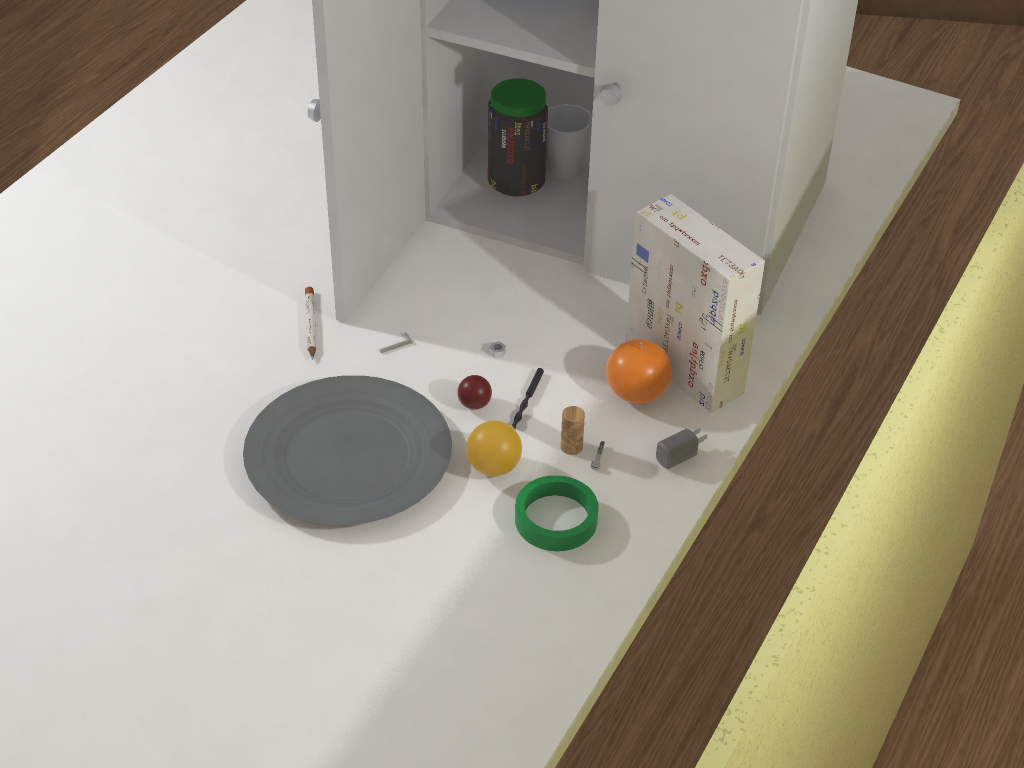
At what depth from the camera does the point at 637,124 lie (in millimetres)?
2073

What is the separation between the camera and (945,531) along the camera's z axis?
246.4 cm

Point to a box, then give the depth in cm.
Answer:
(694, 299), 199.7 cm

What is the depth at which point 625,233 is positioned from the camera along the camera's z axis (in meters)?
2.194

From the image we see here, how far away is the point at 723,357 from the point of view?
2.016 metres

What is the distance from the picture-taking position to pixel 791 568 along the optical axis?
3120 mm

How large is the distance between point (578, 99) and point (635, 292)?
1.698 feet

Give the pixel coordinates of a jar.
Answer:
(517, 137)

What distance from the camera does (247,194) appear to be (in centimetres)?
238.1

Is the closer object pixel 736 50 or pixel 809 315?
pixel 736 50

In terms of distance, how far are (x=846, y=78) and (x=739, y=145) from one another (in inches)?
26.20

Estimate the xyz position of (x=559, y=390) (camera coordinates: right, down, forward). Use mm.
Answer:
(60, 8, 2101)

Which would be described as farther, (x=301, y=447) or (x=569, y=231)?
(x=569, y=231)

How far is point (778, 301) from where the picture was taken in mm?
2231

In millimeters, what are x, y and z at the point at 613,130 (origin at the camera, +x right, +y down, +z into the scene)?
(127, -317, 2093)

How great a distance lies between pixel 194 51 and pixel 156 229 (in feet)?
1.478

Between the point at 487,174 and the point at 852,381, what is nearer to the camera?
the point at 487,174

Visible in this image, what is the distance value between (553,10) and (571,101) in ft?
1.168

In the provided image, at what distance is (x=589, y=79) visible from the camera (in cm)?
247.0
